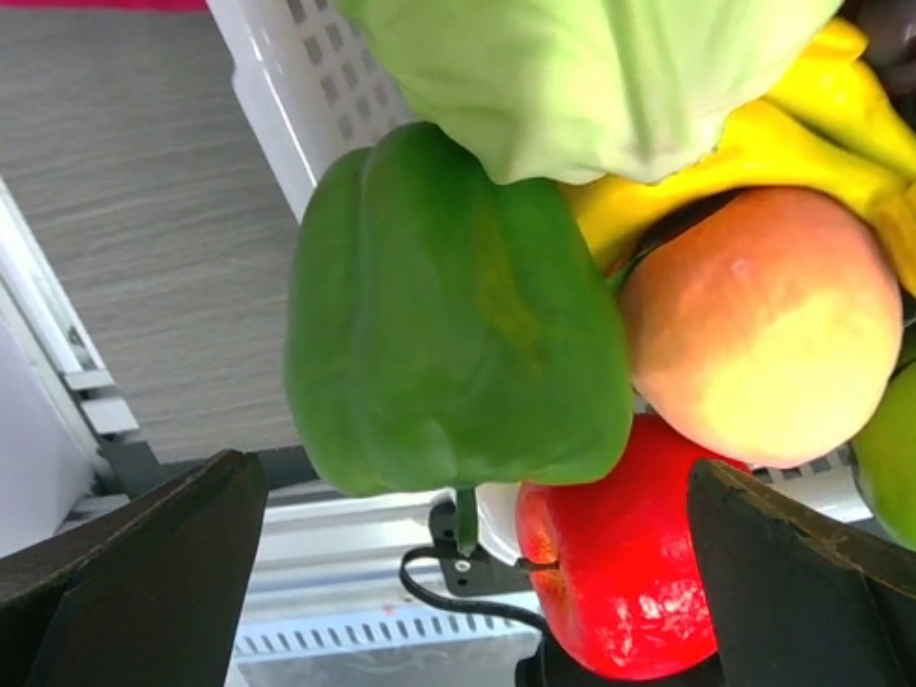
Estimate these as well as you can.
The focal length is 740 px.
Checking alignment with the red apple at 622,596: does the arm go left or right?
Confirmed: right.
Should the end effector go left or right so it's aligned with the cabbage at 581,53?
Right.
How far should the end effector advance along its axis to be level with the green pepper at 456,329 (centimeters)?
Roughly 2.0cm ahead of the tips.
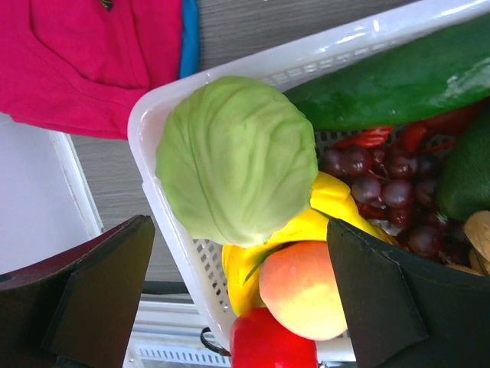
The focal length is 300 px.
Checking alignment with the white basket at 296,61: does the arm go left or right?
Confirmed: right.
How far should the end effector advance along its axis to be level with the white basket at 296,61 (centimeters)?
Roughly 8.7cm ahead of the tips.
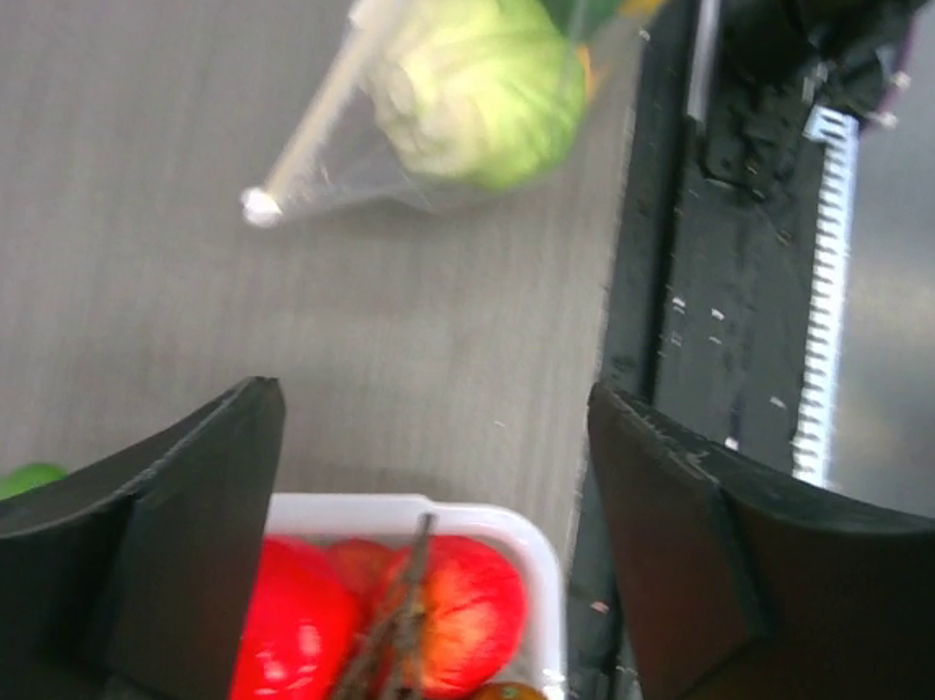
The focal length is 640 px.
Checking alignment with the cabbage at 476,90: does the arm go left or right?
Confirmed: right.
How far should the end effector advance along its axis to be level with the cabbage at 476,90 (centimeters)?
Roughly 14.0cm ahead of the tips.
